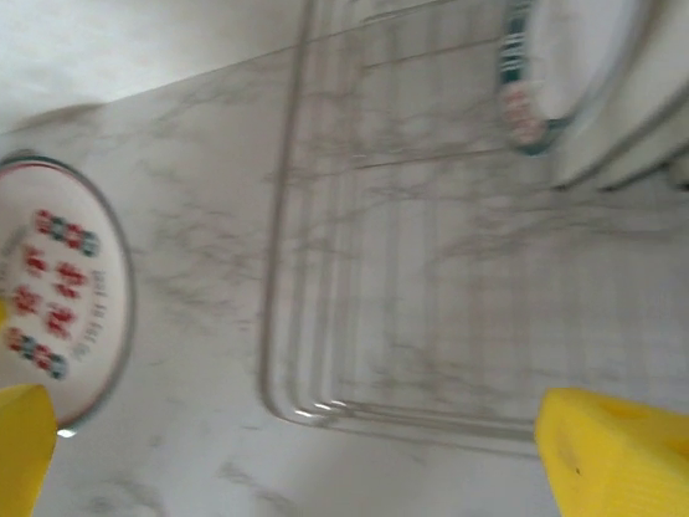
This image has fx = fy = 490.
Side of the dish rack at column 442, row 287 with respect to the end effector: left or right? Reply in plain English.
Relative to the gripper, the dish rack at column 442, row 287 is on the right.
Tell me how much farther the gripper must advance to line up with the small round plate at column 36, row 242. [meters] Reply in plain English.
Along the gripper's pointing direction, the small round plate at column 36, row 242 lies ahead of the fingertips by 0.219 m.
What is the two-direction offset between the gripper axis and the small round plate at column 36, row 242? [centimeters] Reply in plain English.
Aligning the claw with the small round plate at column 36, row 242 in the gripper frame takes 17.4 cm to the left and 7.7 cm down.
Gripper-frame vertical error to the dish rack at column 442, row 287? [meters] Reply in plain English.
The up/down offset of the dish rack at column 442, row 287 from the tool axis, in gripper coordinates, is 0.133 m down.
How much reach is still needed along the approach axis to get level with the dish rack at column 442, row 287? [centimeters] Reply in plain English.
Depth-wise, along the approach, the dish rack at column 442, row 287 lies in front of the fingers by 25.7 cm.
